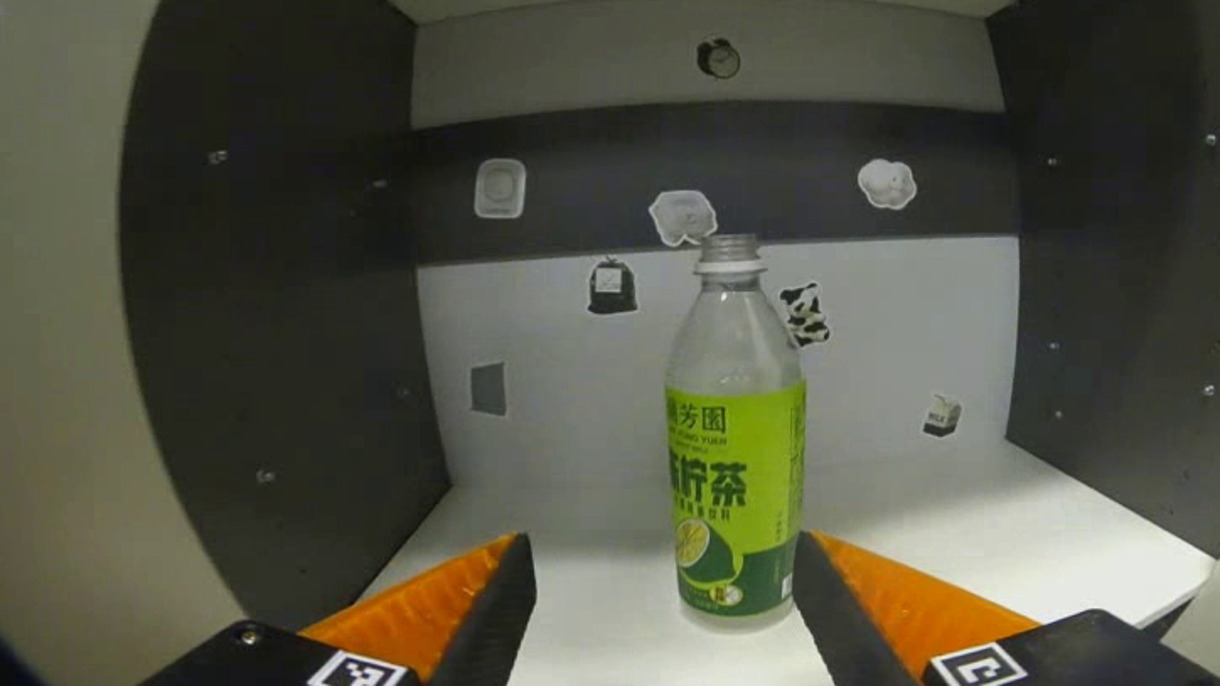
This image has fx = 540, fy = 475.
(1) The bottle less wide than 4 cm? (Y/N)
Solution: N.
